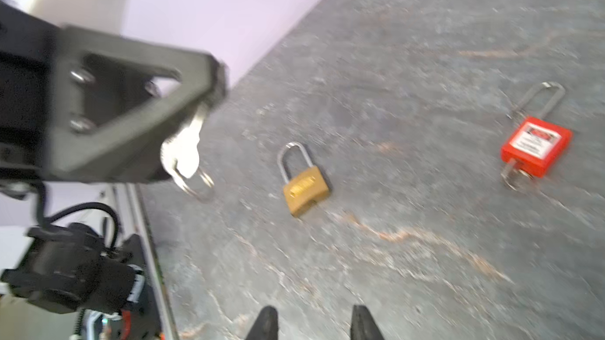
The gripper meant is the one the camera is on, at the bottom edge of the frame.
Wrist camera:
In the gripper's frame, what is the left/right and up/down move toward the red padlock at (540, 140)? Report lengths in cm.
21.6cm to the right / 2.5cm down
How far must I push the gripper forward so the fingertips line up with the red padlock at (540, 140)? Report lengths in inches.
7.4in
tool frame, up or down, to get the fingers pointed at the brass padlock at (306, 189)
down
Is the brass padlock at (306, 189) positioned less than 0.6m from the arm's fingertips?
yep
